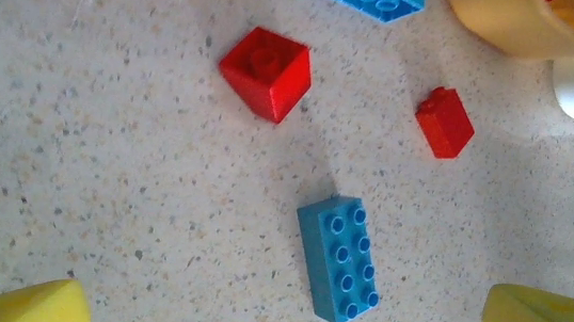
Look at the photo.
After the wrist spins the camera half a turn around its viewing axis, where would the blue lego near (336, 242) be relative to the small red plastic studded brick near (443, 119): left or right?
Right.
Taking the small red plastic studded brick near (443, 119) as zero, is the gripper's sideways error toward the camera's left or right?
Left.
